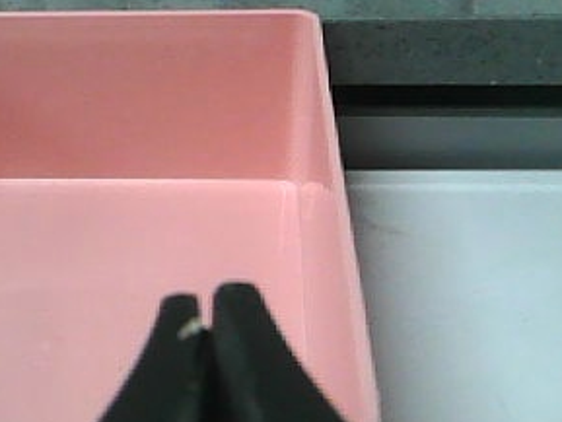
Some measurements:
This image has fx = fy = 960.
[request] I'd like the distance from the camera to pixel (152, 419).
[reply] about 8.5 cm
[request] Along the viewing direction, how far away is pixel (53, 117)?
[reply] about 52.7 cm
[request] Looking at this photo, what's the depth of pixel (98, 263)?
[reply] about 47.4 cm
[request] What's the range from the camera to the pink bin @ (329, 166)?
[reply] about 36.8 cm
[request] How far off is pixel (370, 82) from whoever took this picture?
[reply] about 53.9 cm
